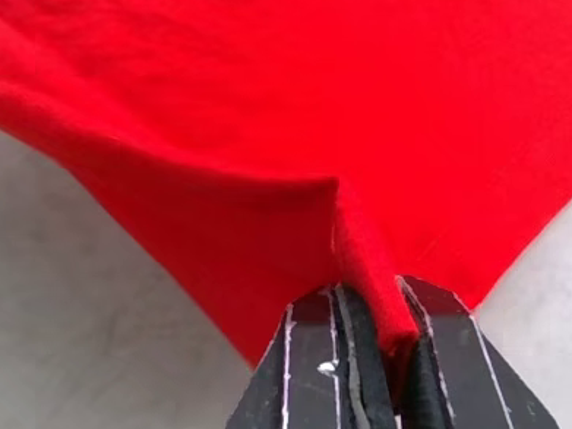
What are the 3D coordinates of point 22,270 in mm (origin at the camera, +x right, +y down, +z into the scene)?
(-64, 14, 141)

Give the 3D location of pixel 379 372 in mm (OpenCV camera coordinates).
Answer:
(11, 19, 67)

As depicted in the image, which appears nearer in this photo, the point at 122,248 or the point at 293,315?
the point at 293,315

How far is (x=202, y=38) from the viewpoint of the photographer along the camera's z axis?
0.158 m

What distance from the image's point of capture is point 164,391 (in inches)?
5.09

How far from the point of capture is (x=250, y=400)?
2.56 inches

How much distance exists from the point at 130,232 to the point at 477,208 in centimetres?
8.6

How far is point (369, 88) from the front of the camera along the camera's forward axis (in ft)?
0.503

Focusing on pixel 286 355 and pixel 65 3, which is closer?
pixel 286 355

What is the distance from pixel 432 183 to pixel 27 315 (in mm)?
103

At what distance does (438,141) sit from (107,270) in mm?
89

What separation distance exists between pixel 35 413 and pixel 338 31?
123 mm

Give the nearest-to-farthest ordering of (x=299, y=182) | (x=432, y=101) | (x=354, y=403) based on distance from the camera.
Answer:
(x=354, y=403) < (x=299, y=182) < (x=432, y=101)

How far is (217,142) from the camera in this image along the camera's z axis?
0.146 meters

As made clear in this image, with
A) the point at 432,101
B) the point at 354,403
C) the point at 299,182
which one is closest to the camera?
the point at 354,403

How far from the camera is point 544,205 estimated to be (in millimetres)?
142

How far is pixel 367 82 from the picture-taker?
154 mm

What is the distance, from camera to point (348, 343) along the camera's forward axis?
7.1 cm

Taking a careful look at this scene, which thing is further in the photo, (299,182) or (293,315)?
(299,182)

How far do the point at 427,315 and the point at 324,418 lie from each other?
0.021 meters

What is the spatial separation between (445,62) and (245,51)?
5.5 centimetres

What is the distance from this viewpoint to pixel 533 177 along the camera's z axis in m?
0.144

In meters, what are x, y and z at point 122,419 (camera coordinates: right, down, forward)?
(-0.037, 0.046, 0.128)
